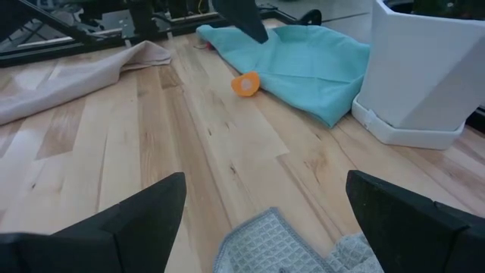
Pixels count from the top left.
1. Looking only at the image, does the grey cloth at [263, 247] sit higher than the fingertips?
No.
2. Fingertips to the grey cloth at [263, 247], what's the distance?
11.3 cm.
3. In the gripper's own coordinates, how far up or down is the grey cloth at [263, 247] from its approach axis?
Down by 9.7 cm.
